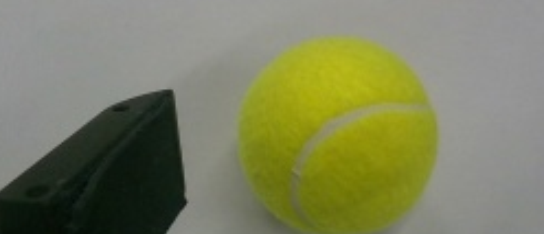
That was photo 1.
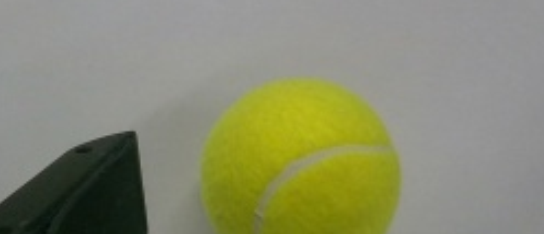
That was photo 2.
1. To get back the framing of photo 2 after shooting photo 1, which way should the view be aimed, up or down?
up
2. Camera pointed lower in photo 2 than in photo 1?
no
